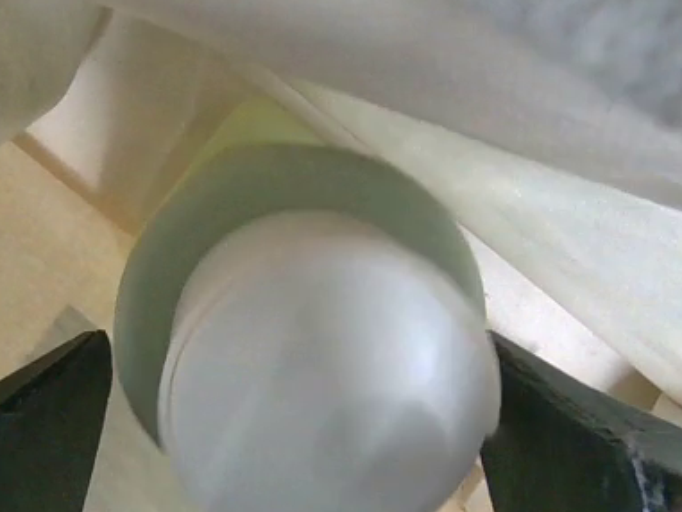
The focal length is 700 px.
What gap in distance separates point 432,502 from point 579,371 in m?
0.198

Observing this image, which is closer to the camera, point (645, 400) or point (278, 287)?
point (278, 287)

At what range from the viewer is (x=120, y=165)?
284 millimetres

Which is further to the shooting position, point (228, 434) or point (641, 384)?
point (641, 384)

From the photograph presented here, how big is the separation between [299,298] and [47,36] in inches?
5.45

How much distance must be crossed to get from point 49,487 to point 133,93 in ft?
0.646

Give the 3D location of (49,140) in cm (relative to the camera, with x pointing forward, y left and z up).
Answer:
(27.8, 11.9, 4.7)

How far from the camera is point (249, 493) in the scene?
108mm

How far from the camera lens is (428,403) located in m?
0.105

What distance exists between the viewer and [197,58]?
0.275 meters

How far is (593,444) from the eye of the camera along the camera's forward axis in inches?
3.57

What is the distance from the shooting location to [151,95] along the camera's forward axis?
276 millimetres

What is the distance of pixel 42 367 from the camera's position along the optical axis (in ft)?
0.386

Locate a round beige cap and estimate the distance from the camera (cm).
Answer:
(312, 373), 10.4 cm

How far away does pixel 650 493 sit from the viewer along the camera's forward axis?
7.7 cm

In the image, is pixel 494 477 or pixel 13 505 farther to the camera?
pixel 494 477

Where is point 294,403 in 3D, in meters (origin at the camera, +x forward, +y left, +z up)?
(0.105, 0.007, -0.022)

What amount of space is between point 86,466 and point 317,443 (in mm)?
55
